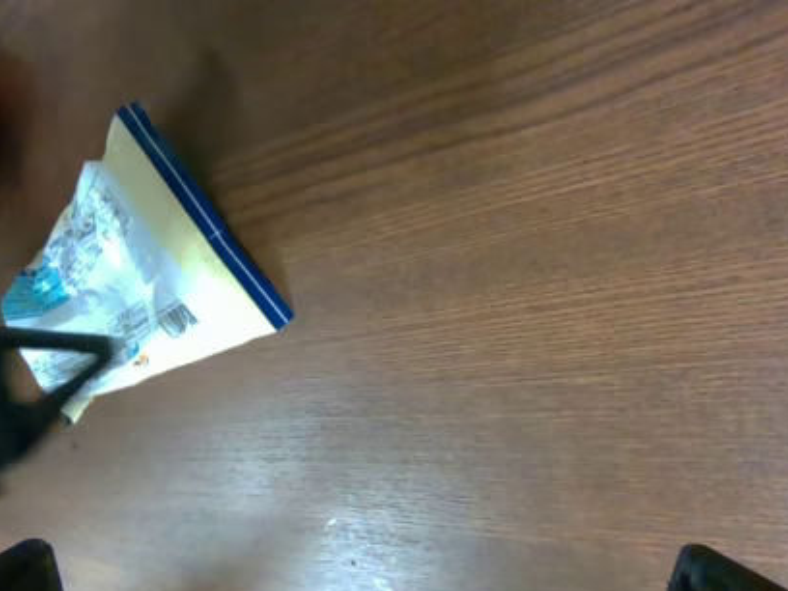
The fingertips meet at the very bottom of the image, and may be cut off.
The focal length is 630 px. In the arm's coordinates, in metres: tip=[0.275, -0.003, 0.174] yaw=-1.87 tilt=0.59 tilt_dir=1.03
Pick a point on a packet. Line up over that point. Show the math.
Packet: at (141, 273)
Spot straight below the gripper: (625, 322)
Error right in the image ≈ -0.258 m
Error up in the image ≈ -0.003 m
Image right, in the arm's axes = (cos(yaw), sin(yaw)) = (cos(-1.87), sin(-1.87)) = (-0.295, -0.956)
Image up, in the arm's axes = (-sin(yaw), cos(yaw)) = (0.956, -0.295)
Move = error right × image right + error up × image up = -0.258 × (-0.295, -0.956) + (-0.003) × (0.956, -0.295) = (0.073, 0.248) m
Goal = tip + move = (0.275, -0.003) + (0.073, 0.248) = (0.348, 0.245) m
Length of the move = √(0.073² + 0.248²) = 0.259 m
Lined up to begin with (within 0.02 m)? 0.259 ≥ 0.02, so no
